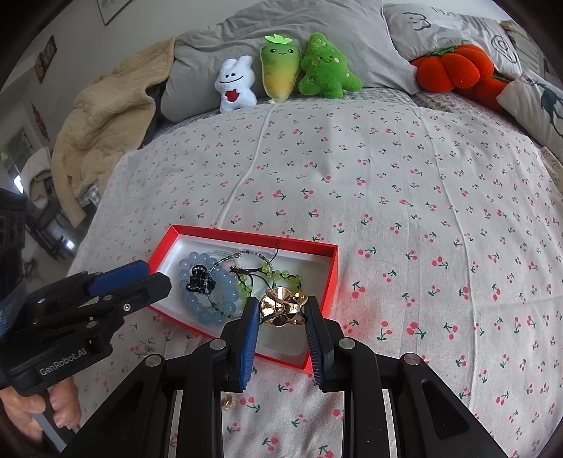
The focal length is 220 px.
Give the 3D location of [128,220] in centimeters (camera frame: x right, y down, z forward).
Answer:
(-31.2, -5.5, 35.9)

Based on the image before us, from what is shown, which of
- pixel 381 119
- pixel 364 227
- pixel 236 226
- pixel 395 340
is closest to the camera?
pixel 395 340

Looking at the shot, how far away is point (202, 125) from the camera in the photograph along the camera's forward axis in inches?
16.38

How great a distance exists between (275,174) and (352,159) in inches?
4.49

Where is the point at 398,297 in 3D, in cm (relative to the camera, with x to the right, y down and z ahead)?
(10.5, 4.5, 17.2)

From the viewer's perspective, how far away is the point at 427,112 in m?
0.296

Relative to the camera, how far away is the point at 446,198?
218 mm

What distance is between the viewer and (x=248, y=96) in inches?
19.17

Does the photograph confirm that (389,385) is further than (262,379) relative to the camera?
No

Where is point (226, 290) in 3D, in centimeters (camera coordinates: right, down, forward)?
(-4.5, 3.5, 16.8)

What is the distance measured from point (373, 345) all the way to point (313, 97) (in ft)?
1.894

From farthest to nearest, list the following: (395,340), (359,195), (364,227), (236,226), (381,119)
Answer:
(381,119)
(236,226)
(359,195)
(364,227)
(395,340)

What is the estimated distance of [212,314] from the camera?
0.522 ft

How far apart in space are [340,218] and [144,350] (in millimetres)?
269

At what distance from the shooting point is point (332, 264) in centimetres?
15.0

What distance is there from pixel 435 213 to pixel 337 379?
233mm

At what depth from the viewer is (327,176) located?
0.276 meters

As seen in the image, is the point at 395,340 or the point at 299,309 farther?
the point at 395,340

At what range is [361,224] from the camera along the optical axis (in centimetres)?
21.9

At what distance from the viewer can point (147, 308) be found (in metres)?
0.223

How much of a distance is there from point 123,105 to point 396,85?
3.109 feet

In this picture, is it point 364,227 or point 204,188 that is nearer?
point 364,227

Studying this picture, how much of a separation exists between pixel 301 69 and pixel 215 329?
62.5 cm
